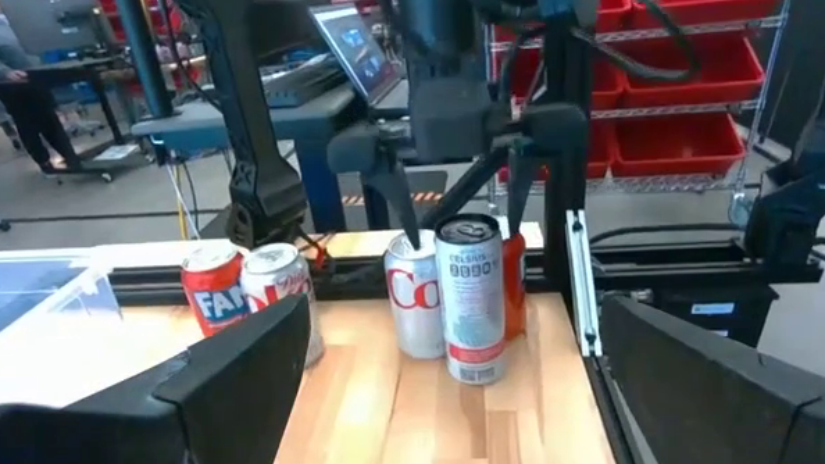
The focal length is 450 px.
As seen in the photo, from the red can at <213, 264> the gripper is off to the right.
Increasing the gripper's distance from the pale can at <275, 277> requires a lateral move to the right.
